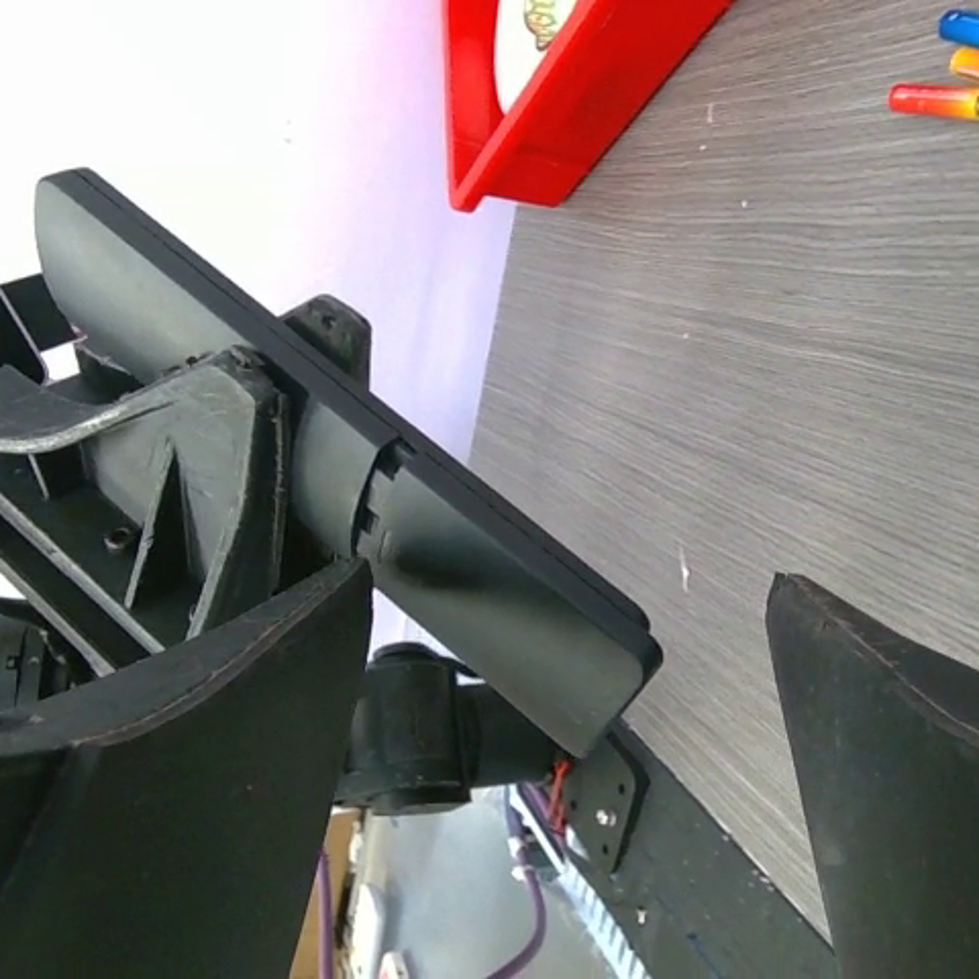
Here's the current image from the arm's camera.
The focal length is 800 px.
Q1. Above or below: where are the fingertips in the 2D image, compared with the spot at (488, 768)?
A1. Above

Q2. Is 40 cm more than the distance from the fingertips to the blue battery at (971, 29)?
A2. Yep

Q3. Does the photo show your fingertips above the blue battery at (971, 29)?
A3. Nope

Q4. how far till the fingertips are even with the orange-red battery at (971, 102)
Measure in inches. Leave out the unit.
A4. 7.8

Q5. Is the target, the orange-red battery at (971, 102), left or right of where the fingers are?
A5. right

